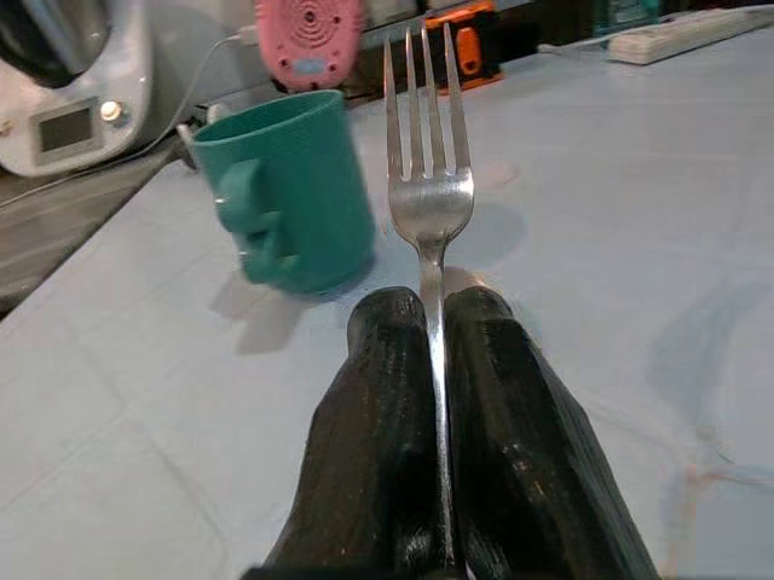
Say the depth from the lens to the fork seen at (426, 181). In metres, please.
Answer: 0.130 metres
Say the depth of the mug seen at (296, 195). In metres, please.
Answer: 0.218 metres
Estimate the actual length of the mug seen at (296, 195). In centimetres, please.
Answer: 10.9 centimetres
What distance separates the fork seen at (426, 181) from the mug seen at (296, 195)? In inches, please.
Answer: 4.0 inches
